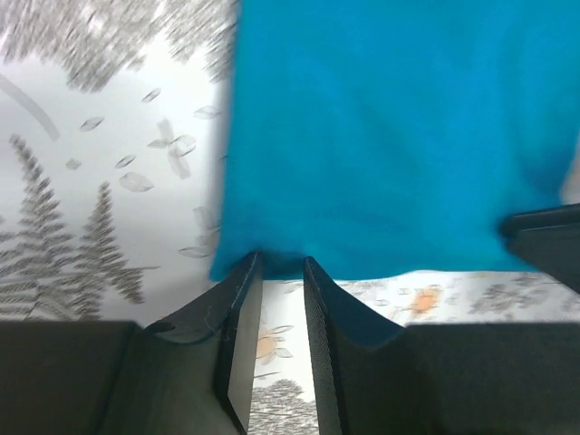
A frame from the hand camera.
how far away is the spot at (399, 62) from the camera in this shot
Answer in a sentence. Seen from the camera, the spot at (399, 62) lies at a depth of 0.148 m.
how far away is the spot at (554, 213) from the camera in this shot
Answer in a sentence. Seen from the camera, the spot at (554, 213) lies at a depth of 0.182 m.
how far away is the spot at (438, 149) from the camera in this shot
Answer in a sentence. Seen from the camera, the spot at (438, 149) lies at a depth of 0.172 m.
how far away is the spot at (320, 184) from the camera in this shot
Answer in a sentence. Seen from the camera, the spot at (320, 184) lies at a depth of 0.152 m.
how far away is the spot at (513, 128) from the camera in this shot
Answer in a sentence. Seen from the camera, the spot at (513, 128) lies at a depth of 0.187 m.
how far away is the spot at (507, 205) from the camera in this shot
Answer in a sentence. Seen from the camera, the spot at (507, 205) lies at a depth of 0.198 m.
